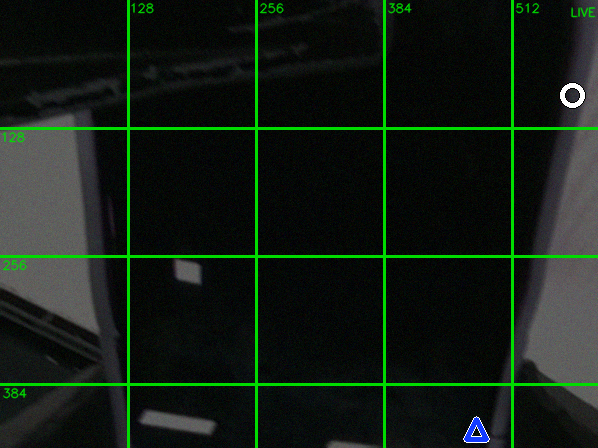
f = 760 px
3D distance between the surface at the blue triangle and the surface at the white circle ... 6.5 centimeters.
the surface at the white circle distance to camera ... 12.1 centimeters.
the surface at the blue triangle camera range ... 14.3 centimeters.
